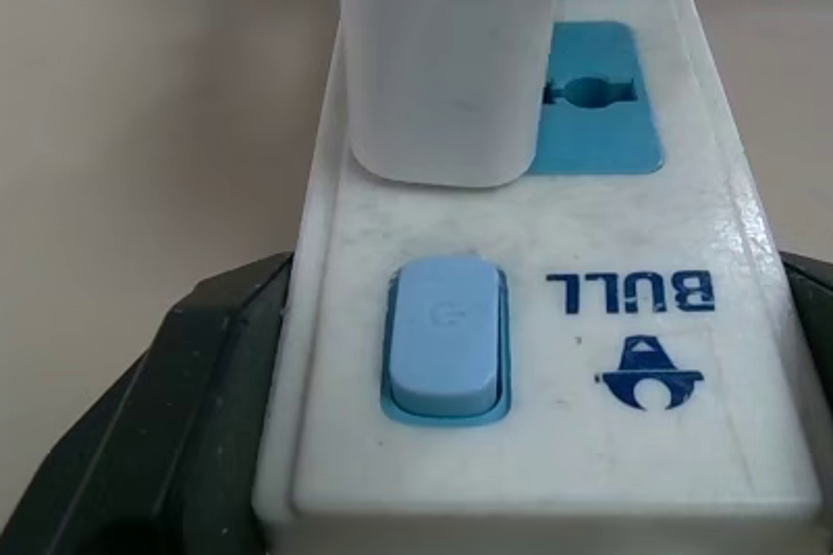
Query: What's the camera's distance to the pale blue switch? (in inches) No need to be exact. Answer in JSON.
Result: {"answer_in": 4}
Query: Distance, the power strip at <659, 464> to the pale blue switch at <445, 294>? (in inches) No need to be exact. Answer in JSON.
Result: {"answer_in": 1}
Query: 1 inch of clearance, enough for the pale blue switch? Answer in JSON.
Result: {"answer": true}
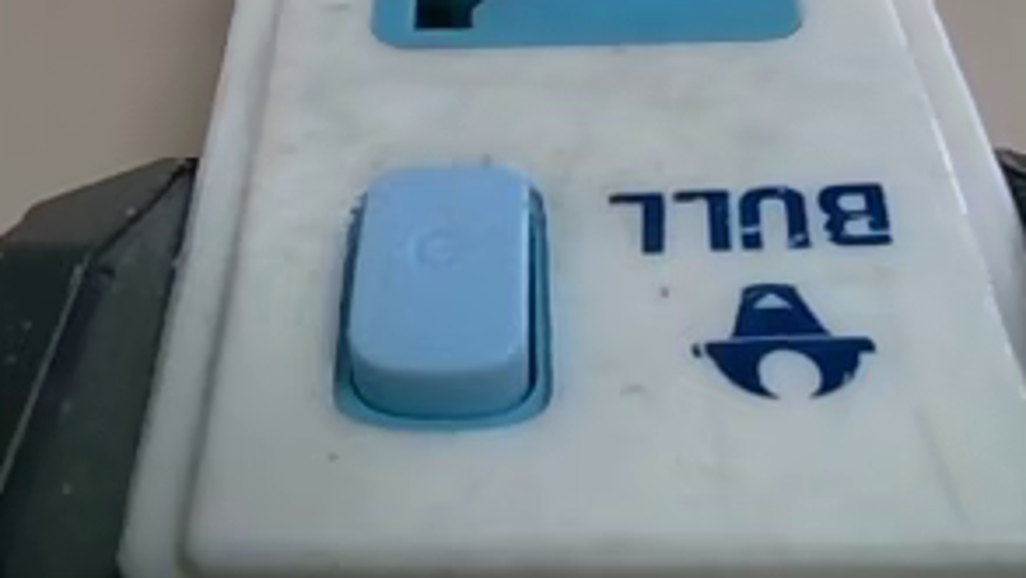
Query: What's the camera's distance to the power strip at <628, 443>? (in inches) No need to be exact. Answer in JSON.
Result: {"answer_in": 3}
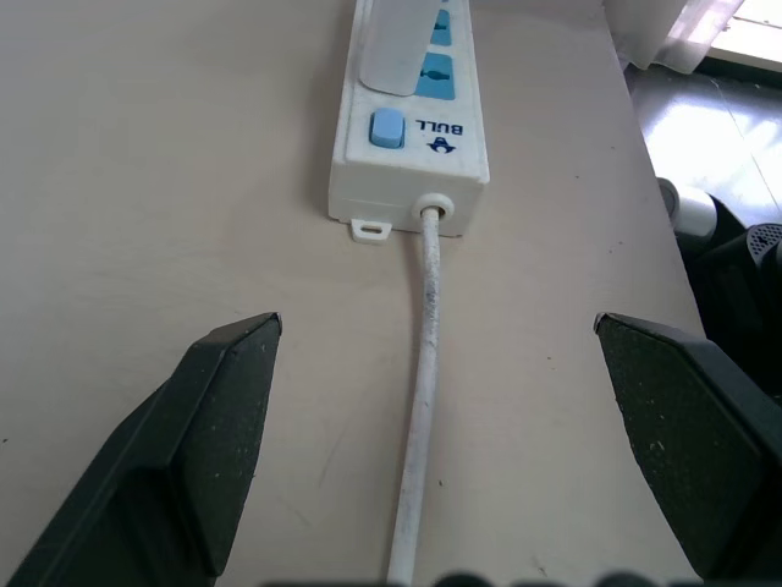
Query: What's the camera's distance to the power strip? (in inches) No need to be exact. Answer in JSON.
Result: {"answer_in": 7}
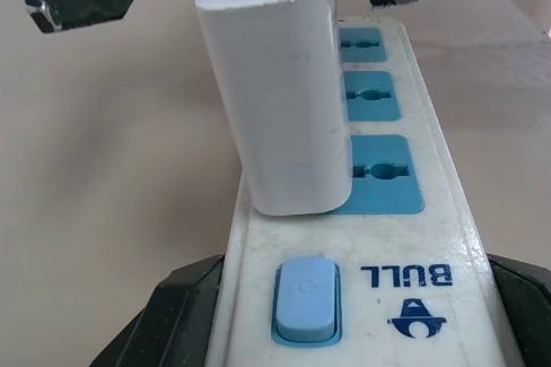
Query: What's the camera's distance to the switch? (in inches) No need to be exact. Answer in JSON.
Result: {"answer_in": 3}
